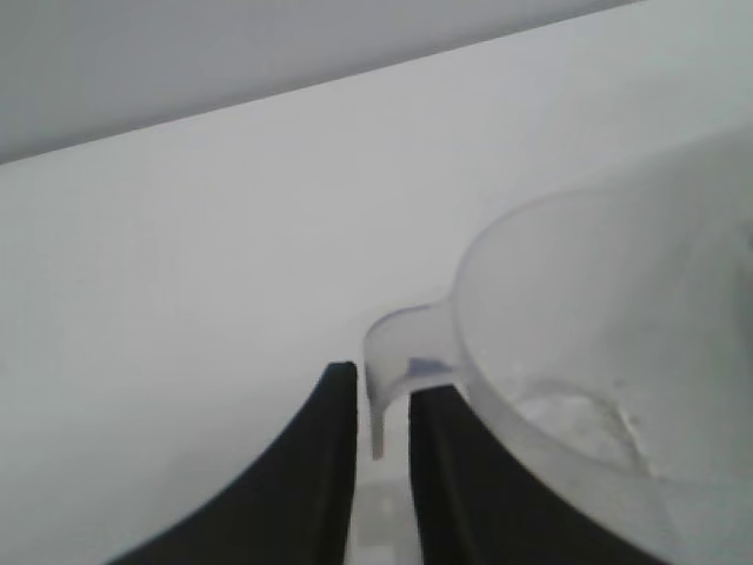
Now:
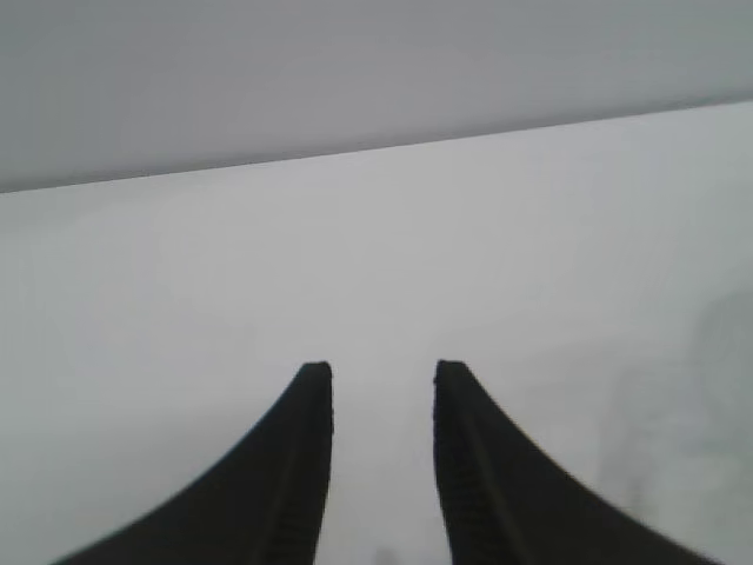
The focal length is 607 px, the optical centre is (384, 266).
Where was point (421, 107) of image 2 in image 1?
[186, 51]
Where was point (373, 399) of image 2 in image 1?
[117, 413]
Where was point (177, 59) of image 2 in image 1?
out of view
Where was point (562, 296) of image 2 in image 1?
[358, 236]
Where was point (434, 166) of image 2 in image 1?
[215, 117]
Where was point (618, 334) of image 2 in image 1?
[419, 267]
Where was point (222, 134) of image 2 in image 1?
out of view
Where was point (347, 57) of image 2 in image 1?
[66, 0]
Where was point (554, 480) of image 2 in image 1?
on the gripper
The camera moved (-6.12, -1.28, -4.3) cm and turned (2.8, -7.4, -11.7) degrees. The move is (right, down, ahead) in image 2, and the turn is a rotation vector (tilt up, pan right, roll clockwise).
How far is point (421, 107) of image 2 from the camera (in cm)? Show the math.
In image 1: (186, 51)
Lens distortion: small
Corrected for the turn = (186, 51) rotated by (-2.8, 7.4, 11.7) degrees = (314, 63)
Parallax in x = 314 - 421 = -107 px
Pixels from centre = 314 - 384 = -70 px
Depth = (focal length * move right - pixels from centre * move ahead) / parallax = (607 * (-6.12) - (-70) * (-4.3)) / (-107) = (-3714.84 - 301) / (-107) = -4015.84 / (-107) = 37.5 cm
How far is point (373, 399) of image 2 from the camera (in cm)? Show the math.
In image 1: (117, 413)
Lens distortion: small
Corrected for the turn = (117, 413) rotated by (-2.8, 7.4, 11.7) degrees = (178, 389)
Parallax in x = 178 - 373 = -195 px
Pixels from centre = 178 - 384 = -206 px
Depth = (focal length * move right - pixels from centre * move ahead) / parallax = (607 * (-6.12) - (-206) * (-4.3)) / (-195) = (-3714.84 - 885.8) / (-195) = -4600.64 / (-195) = 23.6 cm
